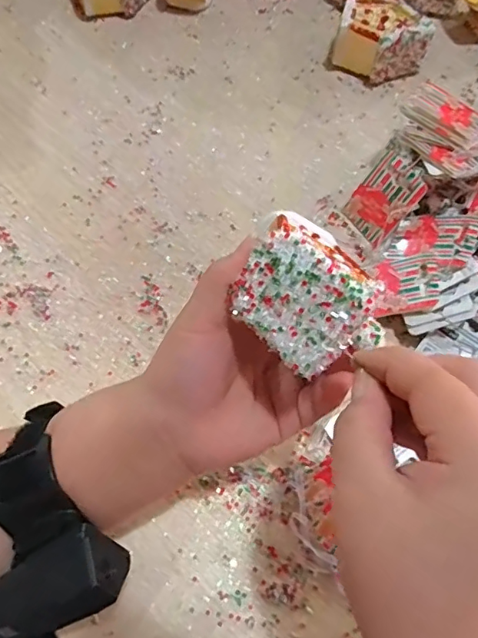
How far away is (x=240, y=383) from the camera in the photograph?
0.863 ft

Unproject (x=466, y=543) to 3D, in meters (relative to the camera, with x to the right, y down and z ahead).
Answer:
(0.067, 0.066, 0.150)

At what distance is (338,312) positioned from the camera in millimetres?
205

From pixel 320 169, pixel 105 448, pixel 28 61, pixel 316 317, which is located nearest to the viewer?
pixel 316 317

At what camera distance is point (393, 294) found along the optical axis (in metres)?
0.360

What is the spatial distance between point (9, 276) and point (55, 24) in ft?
0.975

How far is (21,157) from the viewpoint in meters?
0.437

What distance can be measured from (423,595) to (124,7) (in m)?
0.555

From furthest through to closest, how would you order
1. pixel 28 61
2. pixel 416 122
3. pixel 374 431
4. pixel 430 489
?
1. pixel 28 61
2. pixel 416 122
3. pixel 374 431
4. pixel 430 489

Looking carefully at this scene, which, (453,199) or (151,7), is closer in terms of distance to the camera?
(453,199)

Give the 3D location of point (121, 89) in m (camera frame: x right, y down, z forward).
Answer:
(-0.109, -0.213, 0.469)

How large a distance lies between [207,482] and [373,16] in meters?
0.426

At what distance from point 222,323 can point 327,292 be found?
5.8cm

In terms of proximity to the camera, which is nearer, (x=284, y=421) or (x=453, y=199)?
(x=284, y=421)

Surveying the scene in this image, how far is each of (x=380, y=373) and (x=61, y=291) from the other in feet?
0.868

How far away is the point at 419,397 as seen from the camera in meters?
0.175

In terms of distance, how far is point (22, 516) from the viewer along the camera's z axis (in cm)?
24.1

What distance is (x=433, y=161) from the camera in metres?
0.367

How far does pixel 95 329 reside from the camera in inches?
14.29

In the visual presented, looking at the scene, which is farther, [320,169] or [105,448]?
[320,169]

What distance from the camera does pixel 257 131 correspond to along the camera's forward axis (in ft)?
1.469

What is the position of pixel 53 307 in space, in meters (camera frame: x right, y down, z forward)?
(-0.136, -0.008, 0.370)

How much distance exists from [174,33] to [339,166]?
0.745 feet
